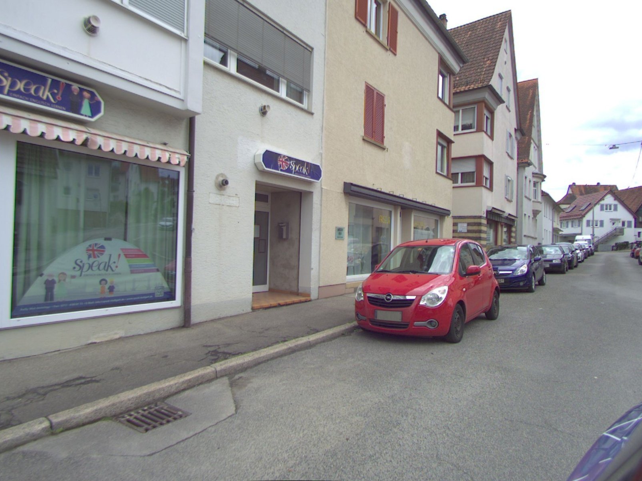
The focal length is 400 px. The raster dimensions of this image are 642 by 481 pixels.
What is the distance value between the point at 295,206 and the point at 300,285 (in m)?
1.83

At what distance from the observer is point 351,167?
1051 centimetres

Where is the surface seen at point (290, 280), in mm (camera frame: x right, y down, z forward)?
(-757, 927, 9609)

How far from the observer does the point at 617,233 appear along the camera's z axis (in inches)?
2761

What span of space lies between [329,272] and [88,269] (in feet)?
18.7

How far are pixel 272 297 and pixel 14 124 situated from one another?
568cm

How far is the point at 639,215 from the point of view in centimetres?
7039

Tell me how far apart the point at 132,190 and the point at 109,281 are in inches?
52.7

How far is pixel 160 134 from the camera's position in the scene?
19.4 feet

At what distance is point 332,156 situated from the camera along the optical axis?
32.1ft

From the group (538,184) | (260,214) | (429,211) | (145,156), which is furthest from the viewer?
(538,184)

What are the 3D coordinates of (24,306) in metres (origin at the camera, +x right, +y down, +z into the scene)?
(-3.50, 0.75, 4.50)

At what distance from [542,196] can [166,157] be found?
39832 millimetres

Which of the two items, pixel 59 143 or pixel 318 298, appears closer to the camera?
pixel 59 143

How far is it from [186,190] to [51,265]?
224cm

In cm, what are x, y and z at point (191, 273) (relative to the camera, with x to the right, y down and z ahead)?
(-207, 50, 625)

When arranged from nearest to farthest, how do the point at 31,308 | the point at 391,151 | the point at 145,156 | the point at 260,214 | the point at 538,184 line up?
the point at 31,308 → the point at 145,156 → the point at 260,214 → the point at 391,151 → the point at 538,184

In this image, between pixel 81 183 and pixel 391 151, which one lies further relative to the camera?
pixel 391 151

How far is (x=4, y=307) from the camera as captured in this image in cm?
428

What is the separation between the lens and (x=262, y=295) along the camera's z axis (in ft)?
29.4

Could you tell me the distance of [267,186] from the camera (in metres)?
9.68

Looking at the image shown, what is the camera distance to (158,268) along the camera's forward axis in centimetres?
601

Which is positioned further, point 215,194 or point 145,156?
point 215,194
